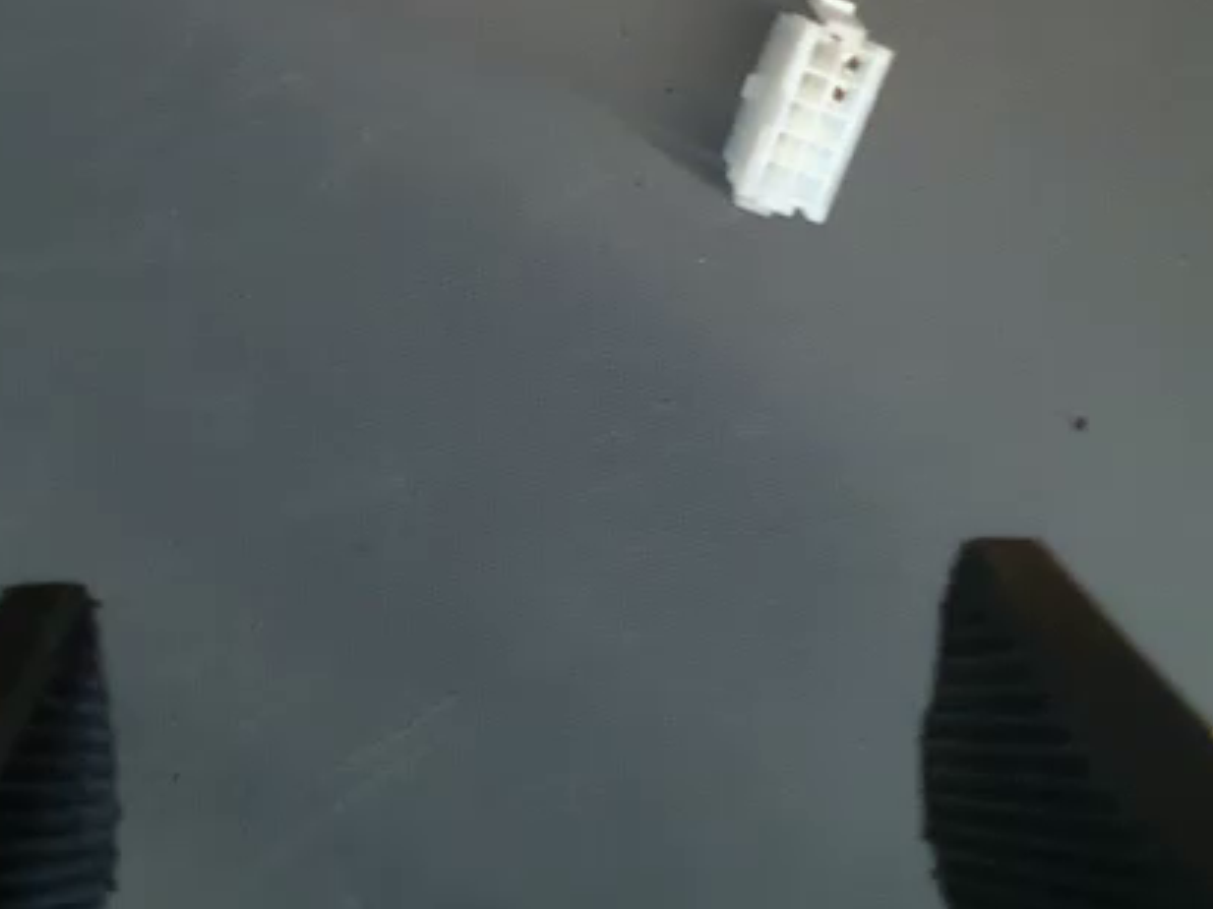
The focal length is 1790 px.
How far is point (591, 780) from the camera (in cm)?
28.1
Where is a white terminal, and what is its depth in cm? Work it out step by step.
Position in the image: (813, 90)
Endpoints: (759, 215), (846, 2)
Apparent size = sqrt((846 - 759)^2 + (215 - 2)^2) = 230 px
True size: about 3.2 cm
Distance = focal length * true size / apparent size = 1790 * 3.2 / 230 = 24.9 cm
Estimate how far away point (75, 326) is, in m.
0.27
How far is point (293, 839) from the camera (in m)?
0.28
